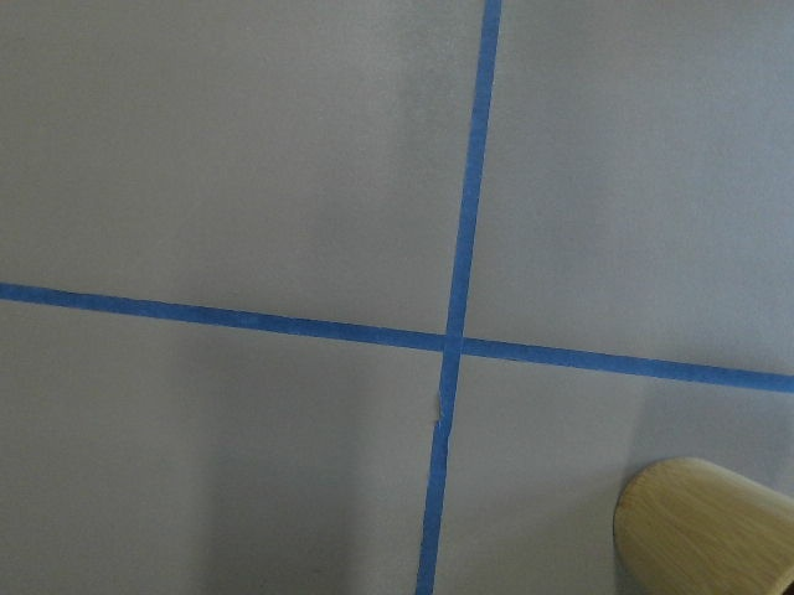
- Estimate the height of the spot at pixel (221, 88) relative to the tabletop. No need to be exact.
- It's 0 cm up.
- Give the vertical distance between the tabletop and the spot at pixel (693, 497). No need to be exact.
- Its height is 3 cm.
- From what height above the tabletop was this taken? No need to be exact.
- It's 33 cm up.
